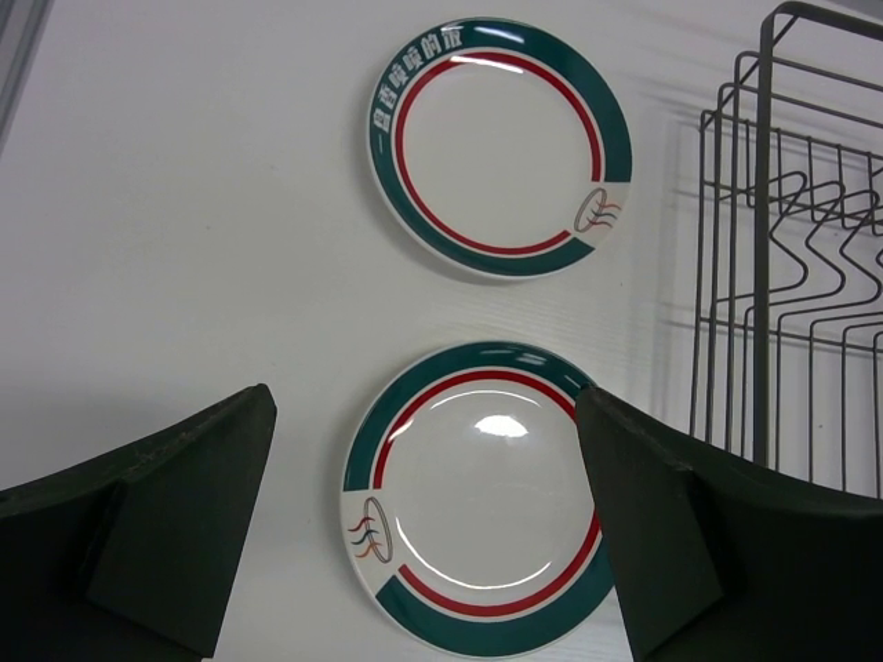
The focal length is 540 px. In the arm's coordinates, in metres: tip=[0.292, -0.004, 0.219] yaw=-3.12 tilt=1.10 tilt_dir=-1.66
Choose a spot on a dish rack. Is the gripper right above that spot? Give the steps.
Dish rack: at (787, 392)
Going straight down, the gripper lands at: (367, 428)
Offset right in the image ≈ 0.324 m
Offset up in the image ≈ 0.027 m
Image right, in the arm's axes = (cos(yaw), sin(yaw)) = (cos(-3.12), sin(-3.12)) = (-1.000, -0.022)
Image up, in the arm's axes = (-sin(yaw), cos(yaw)) = (0.022, -1.000)
Move = offset right × image right + offset up × image up = 0.324 × (-1.000, -0.022) + 0.027 × (0.022, -1.000) = (-0.323, -0.034) m
Goal = tip + move = (0.292, -0.004) + (-0.323, -0.034) = (-0.031, -0.038) m
Length of the move = √((-0.323)² + (-0.034)²) = 0.325 m
Lined up (within 0.02 m)? 0.325 ≥ 0.02, so no
